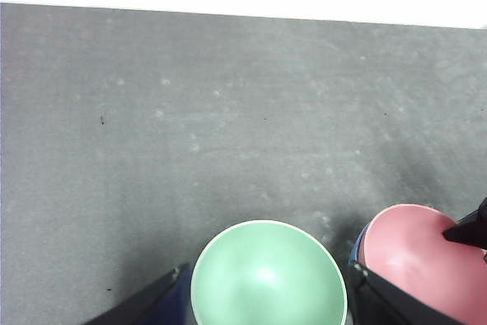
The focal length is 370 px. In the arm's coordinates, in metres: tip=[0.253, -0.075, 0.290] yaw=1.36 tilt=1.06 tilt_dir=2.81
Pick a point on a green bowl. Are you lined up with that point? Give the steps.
Green bowl: at (268, 292)
Spot straight below the gripper: below the picture
Gap right in the picture ≈ 0.052 m
Gap up in the picture ≈ 0.121 m
Picture right, in the arm's axes = (cos(yaw), sin(yaw)) = (cos(1.36), sin(1.36)) = (0.209, 0.978)
Picture up, in the arm's axes = (-sin(yaw), cos(yaw)) = (-0.978, 0.209)
Move = gap right × picture right + gap up × picture up = 0.052 × (0.209, 0.978) + 0.121 × (-0.978, 0.209) = (-0.107, 0.076) m
New position = tip + move = (0.253, -0.075) + (-0.107, 0.076) = (0.146, 0.001) m
Distance to move = √((-0.107)² + 0.076²) = 0.131 m
Lined up (within 0.02 m)? 0.131 ≥ 0.02, so no
